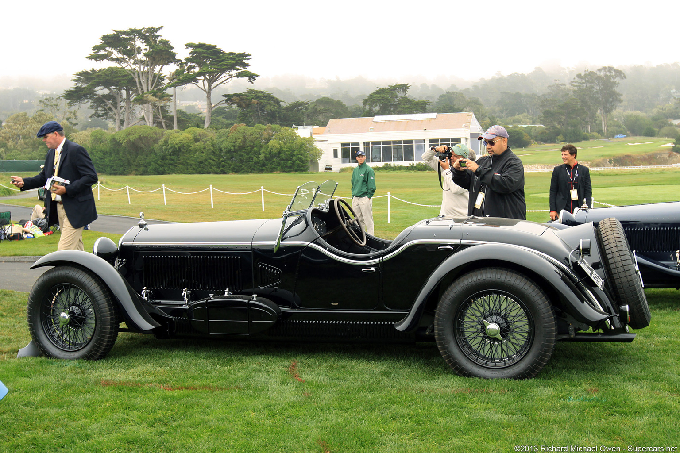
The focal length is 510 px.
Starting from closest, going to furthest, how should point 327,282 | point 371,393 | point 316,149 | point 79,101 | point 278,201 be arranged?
point 371,393, point 327,282, point 278,201, point 316,149, point 79,101

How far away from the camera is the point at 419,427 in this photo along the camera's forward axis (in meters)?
2.87

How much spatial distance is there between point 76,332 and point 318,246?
84.6 inches

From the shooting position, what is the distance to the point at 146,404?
3238 mm

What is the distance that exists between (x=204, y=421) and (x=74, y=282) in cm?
195

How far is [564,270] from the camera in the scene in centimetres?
343

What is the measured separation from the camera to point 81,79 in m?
72.5

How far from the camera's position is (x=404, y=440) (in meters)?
2.72

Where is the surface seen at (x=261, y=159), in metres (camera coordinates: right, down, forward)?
(-8.45, -7.17, 55.34)

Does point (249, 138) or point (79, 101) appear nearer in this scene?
point (249, 138)

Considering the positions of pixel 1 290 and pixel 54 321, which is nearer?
pixel 54 321

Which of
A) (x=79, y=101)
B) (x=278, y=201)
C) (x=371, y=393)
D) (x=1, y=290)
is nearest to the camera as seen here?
(x=371, y=393)

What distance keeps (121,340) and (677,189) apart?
24.6 metres

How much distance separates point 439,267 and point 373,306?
0.65 m

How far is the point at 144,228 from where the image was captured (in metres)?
4.72

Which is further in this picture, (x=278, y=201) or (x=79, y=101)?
(x=79, y=101)

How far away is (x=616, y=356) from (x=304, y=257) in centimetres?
254

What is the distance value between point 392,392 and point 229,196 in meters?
26.2

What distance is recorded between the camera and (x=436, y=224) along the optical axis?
12.8 feet

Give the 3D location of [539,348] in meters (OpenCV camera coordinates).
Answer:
(1.32, 0.81, 3.40)

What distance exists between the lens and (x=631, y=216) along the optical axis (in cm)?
571

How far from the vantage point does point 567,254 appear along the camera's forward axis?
11.6ft

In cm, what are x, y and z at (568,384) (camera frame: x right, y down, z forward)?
(150, 104, 338)
